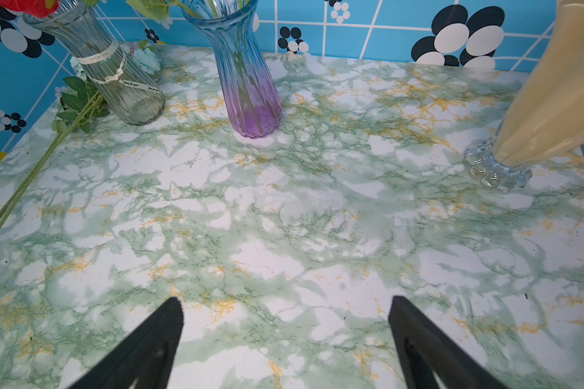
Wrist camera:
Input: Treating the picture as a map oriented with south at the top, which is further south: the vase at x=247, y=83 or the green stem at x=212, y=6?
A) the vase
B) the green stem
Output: B) the green stem
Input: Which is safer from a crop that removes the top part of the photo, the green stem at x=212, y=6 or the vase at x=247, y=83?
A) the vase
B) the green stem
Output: A) the vase
